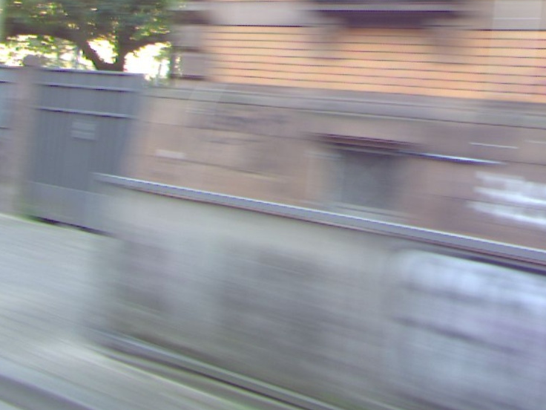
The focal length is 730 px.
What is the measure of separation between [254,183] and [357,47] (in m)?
1.65

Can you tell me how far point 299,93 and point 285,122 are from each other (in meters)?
0.33

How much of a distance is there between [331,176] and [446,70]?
1501 millimetres

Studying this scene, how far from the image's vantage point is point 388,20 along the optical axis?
6.75 meters

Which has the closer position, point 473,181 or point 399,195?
point 473,181

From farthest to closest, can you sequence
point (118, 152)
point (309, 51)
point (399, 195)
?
1. point (118, 152)
2. point (309, 51)
3. point (399, 195)

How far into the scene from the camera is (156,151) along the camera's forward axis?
8509 millimetres

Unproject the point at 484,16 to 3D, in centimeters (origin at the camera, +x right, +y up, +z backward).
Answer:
(181, 157, -609)

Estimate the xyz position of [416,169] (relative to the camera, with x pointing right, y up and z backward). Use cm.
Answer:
(123, 29, -626)

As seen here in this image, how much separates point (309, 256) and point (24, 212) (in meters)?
7.12

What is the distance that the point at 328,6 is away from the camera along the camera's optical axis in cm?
697

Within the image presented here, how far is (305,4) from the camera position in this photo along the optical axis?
7160 millimetres

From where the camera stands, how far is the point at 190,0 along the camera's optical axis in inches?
333

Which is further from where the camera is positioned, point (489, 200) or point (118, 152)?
point (118, 152)

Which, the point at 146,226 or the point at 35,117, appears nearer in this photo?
the point at 146,226

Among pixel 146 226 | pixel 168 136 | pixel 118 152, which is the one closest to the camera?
pixel 146 226

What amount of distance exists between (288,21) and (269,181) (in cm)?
160

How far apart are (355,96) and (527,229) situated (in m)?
2.19

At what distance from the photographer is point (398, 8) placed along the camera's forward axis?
6.47 meters

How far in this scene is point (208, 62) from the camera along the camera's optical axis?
8246 millimetres

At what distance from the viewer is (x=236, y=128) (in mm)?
7786

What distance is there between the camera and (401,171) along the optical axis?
259 inches

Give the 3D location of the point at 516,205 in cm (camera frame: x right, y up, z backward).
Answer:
(195, -1, -568)
